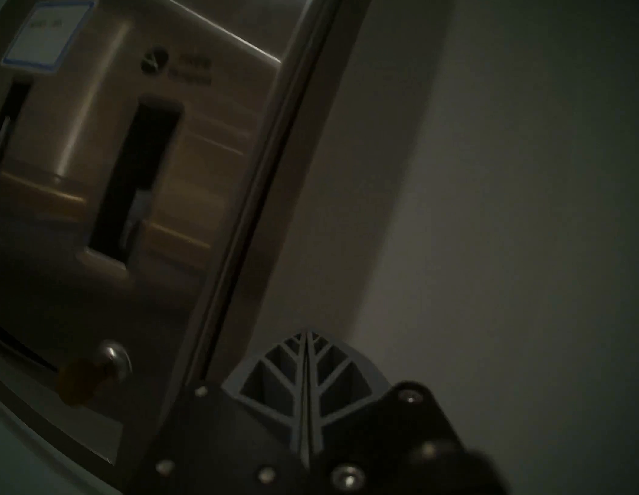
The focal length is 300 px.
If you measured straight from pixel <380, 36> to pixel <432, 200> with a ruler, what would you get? 6.2 in
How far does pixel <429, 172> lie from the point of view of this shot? 9.9 in
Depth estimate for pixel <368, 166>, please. 9.7 in
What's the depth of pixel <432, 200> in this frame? 9.9 in
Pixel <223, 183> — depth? 7.5 in
